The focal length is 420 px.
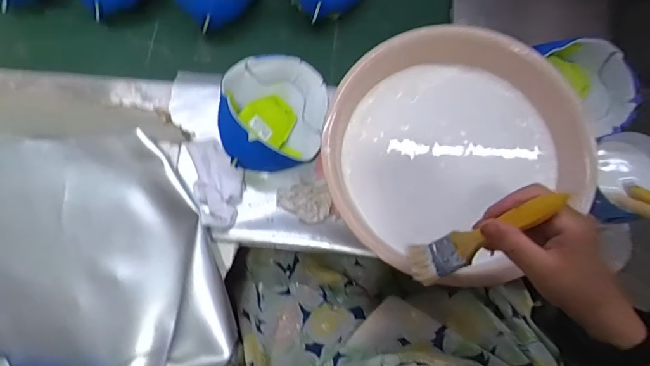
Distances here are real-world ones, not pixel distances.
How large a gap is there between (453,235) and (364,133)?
0.648 ft

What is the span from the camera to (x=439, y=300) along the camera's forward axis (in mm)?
610

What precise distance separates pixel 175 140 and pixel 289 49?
0.25 metres

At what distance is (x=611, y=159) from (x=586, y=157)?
22.5cm

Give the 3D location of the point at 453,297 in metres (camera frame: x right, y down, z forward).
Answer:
(0.181, 0.162, 0.597)

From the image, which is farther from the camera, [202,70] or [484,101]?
[202,70]

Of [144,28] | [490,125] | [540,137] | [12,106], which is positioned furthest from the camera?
[144,28]

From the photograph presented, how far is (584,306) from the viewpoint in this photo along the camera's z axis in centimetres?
34.7

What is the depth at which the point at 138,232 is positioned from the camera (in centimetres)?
58.9

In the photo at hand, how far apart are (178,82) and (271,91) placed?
0.516 ft

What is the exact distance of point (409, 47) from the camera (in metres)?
0.54

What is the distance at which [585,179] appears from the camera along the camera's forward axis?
490mm

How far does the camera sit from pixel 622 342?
349mm

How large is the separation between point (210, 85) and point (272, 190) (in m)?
0.20

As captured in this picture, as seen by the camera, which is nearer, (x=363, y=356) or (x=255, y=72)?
(x=363, y=356)

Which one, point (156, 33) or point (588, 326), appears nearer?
point (588, 326)

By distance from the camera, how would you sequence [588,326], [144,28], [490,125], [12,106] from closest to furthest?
[588,326] → [490,125] → [12,106] → [144,28]

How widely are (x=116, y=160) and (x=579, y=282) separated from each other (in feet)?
1.94

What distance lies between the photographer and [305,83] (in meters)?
0.64

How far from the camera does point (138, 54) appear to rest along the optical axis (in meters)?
0.72

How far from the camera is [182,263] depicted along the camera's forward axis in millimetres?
571

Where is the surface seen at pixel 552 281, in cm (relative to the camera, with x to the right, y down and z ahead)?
(18.8, 8.1, 35.0)

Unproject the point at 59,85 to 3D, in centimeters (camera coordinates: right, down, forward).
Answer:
(-41.9, -15.4, 66.9)
